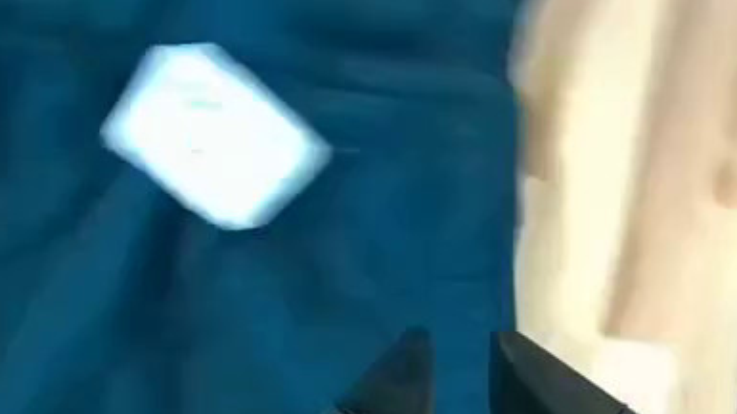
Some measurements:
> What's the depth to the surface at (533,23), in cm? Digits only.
23.8
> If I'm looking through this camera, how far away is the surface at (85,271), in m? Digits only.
0.188
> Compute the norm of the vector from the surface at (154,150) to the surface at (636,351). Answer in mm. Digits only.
208
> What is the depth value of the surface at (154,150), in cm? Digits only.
19.3
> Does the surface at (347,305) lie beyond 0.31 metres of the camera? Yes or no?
no
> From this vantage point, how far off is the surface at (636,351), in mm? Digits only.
258
